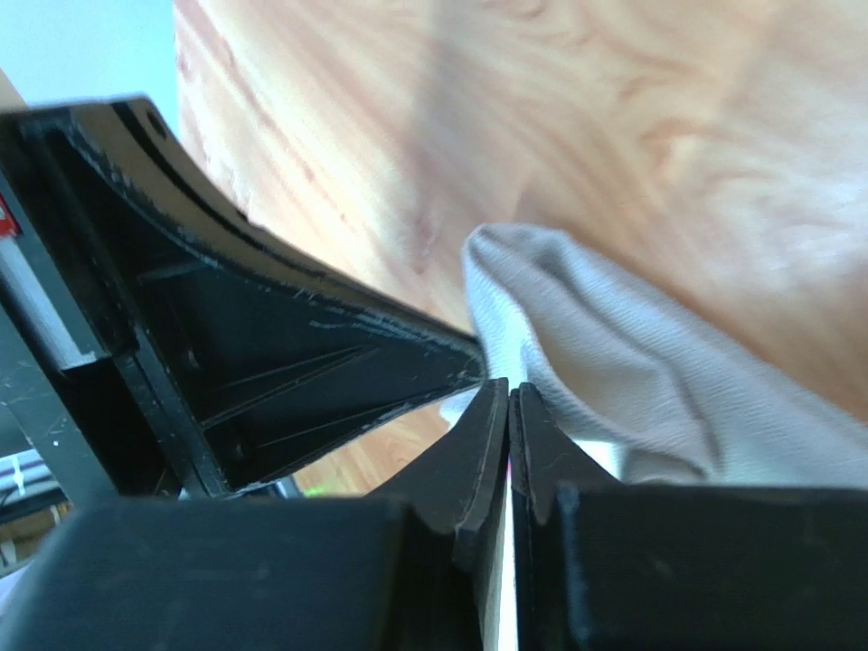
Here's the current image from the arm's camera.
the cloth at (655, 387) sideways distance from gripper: 4 cm right
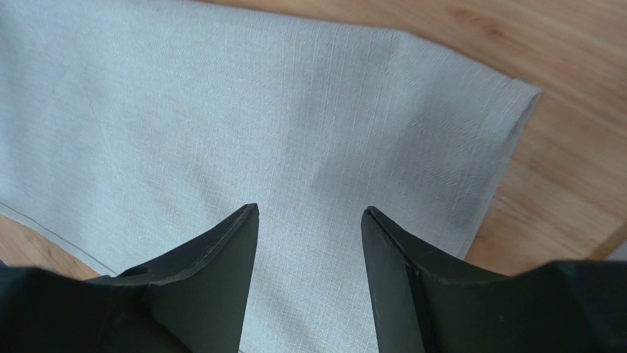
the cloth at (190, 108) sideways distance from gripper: 8 cm left
